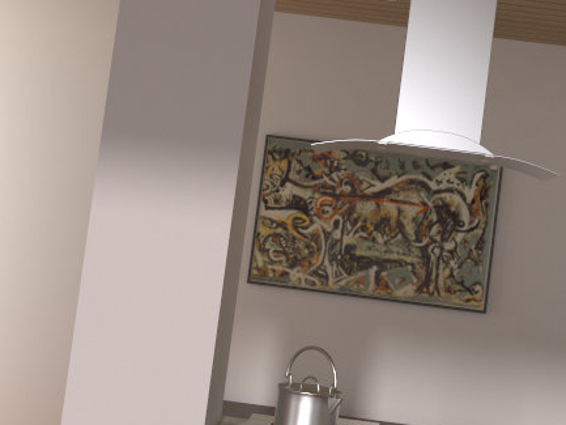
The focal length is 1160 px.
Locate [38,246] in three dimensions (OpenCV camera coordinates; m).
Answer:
(-1.31, 0.18, 6.31)

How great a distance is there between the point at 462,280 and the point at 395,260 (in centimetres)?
37

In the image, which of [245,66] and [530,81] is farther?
[530,81]

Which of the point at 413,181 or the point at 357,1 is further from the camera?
the point at 413,181

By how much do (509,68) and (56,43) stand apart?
2453 mm

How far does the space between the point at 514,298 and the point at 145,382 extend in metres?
3.26

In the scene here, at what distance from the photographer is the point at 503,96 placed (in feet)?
20.2

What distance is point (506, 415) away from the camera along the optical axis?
20.0 feet

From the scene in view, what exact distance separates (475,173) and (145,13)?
10.4 ft

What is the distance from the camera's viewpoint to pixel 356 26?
6219 millimetres

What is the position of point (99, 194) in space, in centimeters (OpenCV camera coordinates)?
(-52, -5, 331)

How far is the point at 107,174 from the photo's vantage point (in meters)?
3.31

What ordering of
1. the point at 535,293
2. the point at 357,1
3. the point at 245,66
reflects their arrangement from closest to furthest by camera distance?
the point at 245,66, the point at 357,1, the point at 535,293

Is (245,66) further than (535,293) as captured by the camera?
No

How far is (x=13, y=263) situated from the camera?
632 cm

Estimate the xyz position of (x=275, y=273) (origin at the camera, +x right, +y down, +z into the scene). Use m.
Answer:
(-0.04, 0.33, 6.20)

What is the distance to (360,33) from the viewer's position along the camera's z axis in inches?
245

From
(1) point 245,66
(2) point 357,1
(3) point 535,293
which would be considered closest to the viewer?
(1) point 245,66

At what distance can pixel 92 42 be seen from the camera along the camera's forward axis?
6.32 m

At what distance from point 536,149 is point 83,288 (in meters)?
3.46

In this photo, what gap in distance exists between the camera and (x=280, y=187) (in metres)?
6.21

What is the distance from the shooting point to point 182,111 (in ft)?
10.8

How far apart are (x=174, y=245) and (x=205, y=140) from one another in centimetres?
31
